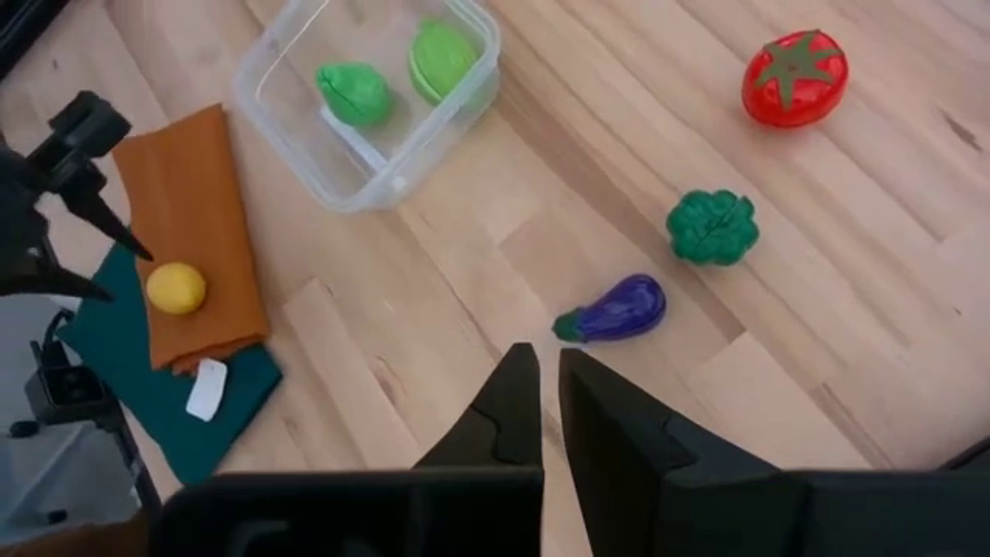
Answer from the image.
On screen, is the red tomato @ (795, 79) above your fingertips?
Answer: Yep
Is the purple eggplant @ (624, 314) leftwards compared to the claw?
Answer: Nope
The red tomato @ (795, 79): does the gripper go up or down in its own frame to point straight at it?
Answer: Up
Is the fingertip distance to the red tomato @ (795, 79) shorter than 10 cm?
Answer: Nope
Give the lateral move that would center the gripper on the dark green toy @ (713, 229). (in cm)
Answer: Right 11.2 cm
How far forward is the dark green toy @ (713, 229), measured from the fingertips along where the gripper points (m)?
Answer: 0.176 m
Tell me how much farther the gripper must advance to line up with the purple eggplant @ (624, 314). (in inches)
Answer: 7.5 in
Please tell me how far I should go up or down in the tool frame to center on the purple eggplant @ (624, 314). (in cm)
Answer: Down 7.2 cm
